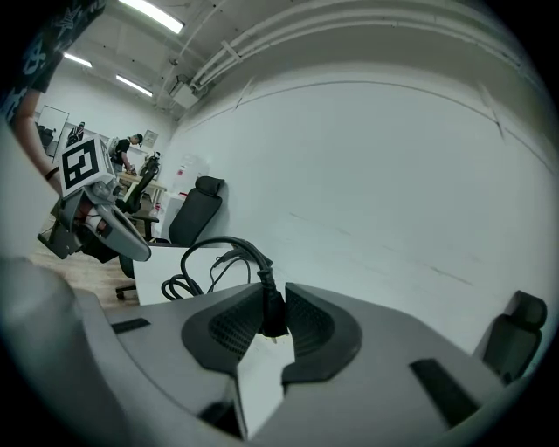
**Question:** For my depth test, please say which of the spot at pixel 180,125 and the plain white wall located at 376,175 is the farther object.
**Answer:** The spot at pixel 180,125.

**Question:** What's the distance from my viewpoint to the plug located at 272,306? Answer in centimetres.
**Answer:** Approx. 10.0cm.

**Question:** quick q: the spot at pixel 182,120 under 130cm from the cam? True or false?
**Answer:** False.

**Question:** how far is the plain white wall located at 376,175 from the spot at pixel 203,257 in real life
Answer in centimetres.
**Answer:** Approx. 87.0cm.

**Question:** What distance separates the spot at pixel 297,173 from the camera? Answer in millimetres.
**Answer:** Approx. 741mm.

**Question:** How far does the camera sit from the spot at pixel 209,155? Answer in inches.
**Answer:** Approx. 53.8in.

